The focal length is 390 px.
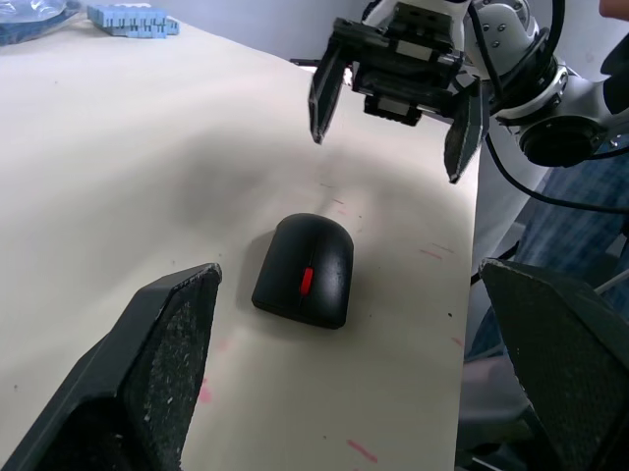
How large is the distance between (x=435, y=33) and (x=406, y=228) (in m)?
0.161

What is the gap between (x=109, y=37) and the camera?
584 mm

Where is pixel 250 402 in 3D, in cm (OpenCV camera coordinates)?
(-3.0, 7.8, 17.7)

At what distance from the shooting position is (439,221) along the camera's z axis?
357 mm

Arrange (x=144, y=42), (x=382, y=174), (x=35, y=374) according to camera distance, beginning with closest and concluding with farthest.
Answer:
(x=35, y=374) → (x=382, y=174) → (x=144, y=42)

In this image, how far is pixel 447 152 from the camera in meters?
0.225

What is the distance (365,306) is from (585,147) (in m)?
0.243

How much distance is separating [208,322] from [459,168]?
15.9 centimetres

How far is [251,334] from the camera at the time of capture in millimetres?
208

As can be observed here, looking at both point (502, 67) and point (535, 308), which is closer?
point (535, 308)

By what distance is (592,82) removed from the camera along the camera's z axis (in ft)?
1.038

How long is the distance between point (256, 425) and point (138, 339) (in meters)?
0.127

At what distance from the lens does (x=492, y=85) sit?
29.3cm

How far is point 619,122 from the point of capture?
12.08 inches

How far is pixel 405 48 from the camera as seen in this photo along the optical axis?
0.217 metres

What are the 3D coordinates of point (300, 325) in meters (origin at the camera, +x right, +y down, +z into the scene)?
(-0.008, 0.053, 0.222)

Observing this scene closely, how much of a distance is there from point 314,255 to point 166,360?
17.3 centimetres

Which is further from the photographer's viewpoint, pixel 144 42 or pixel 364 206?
pixel 144 42

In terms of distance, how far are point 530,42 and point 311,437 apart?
0.303 meters

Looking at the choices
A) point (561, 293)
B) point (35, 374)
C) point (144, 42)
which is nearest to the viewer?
point (561, 293)

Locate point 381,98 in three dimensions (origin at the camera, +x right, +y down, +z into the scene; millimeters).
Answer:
(43, -85, 244)

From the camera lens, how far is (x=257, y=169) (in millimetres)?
354

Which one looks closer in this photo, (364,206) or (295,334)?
(295,334)
